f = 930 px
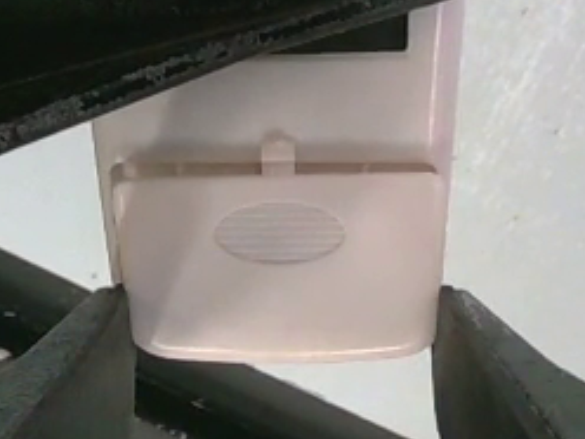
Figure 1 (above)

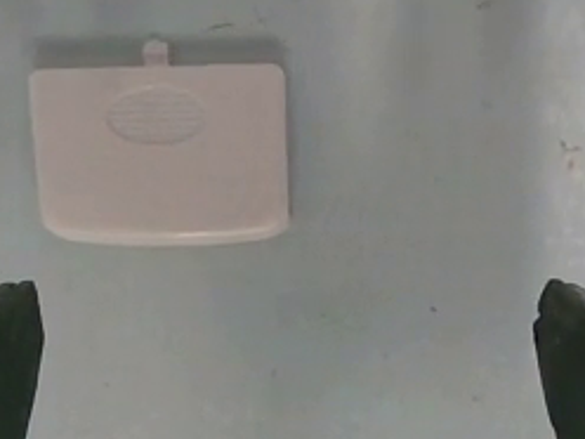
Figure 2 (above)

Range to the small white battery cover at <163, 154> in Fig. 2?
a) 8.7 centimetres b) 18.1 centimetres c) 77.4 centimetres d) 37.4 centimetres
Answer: b)
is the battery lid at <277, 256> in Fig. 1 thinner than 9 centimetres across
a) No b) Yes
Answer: b)
